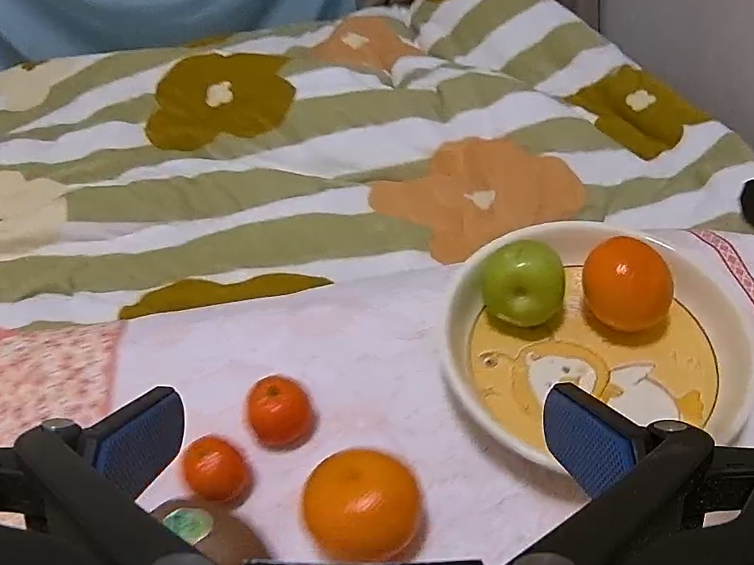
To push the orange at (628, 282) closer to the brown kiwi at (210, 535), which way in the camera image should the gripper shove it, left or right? left
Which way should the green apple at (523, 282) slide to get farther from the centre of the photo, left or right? right
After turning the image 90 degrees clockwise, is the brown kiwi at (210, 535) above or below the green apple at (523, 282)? above
